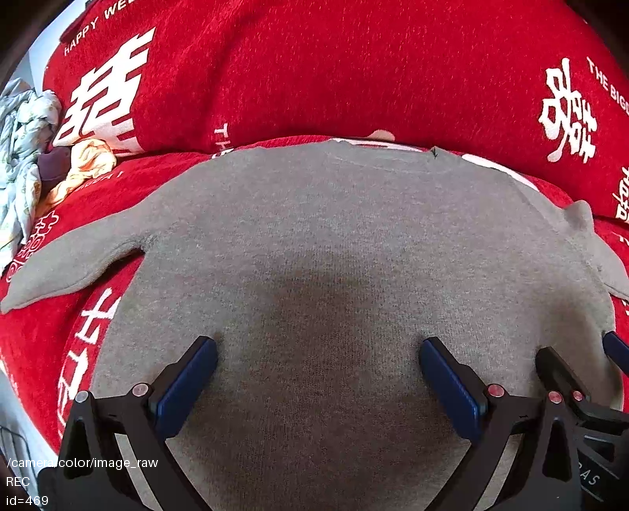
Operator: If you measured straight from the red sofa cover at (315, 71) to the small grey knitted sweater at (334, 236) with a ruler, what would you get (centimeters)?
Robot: 22.3 centimeters
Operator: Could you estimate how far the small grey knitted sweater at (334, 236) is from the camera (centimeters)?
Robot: 16.2 centimeters
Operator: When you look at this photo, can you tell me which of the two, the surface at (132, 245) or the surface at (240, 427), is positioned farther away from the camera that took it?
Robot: the surface at (132, 245)
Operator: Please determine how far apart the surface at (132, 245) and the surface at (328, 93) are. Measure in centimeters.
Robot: 27.5 centimeters
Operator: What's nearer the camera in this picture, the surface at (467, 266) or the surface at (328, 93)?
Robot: the surface at (467, 266)
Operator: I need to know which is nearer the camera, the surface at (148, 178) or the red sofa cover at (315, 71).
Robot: the red sofa cover at (315, 71)
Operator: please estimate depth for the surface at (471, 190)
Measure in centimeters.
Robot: 19.3 centimeters
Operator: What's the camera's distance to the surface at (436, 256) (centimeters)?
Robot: 14.7 centimeters
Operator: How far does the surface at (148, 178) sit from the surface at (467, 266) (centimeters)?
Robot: 43.1 centimeters
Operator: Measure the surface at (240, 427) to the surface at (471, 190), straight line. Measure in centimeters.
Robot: 26.0 centimeters
